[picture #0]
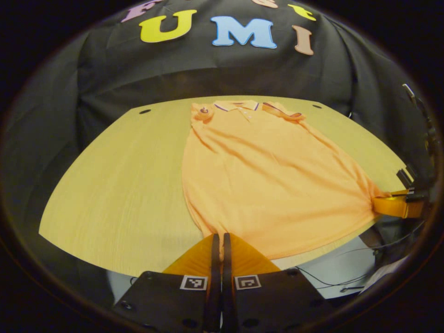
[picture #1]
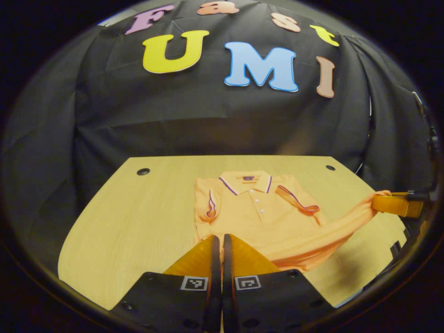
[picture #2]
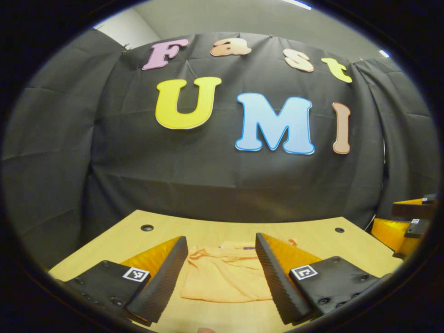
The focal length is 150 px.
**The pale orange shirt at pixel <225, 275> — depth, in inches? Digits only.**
12.3

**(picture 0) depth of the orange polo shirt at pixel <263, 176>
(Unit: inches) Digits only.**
8.8

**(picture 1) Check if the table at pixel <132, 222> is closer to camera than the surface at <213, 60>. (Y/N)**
Y.

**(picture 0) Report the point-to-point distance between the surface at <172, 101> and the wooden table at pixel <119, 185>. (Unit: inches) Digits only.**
24.9

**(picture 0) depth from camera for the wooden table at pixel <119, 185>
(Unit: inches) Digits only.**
8.1

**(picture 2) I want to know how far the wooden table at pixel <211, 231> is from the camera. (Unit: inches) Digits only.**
22.2

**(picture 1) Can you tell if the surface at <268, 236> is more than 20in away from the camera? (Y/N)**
N.

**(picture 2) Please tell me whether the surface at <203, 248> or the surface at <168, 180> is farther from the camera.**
surface at <168, 180>

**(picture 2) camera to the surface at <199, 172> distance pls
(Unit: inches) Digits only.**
26.1

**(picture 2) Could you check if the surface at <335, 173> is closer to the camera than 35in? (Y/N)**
Y.

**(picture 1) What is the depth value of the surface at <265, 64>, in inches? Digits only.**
20.5

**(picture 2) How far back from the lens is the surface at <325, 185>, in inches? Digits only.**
23.9

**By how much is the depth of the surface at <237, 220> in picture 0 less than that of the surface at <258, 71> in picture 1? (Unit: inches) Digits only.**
15.0

